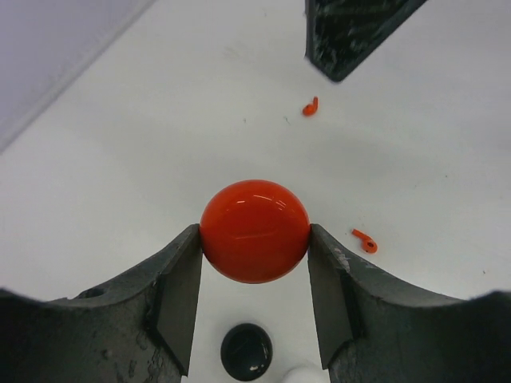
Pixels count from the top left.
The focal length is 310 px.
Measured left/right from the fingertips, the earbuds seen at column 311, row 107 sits 7.1 cm to the right.
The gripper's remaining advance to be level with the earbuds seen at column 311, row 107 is 26.3 cm.
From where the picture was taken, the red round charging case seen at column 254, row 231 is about 12.8 cm away.
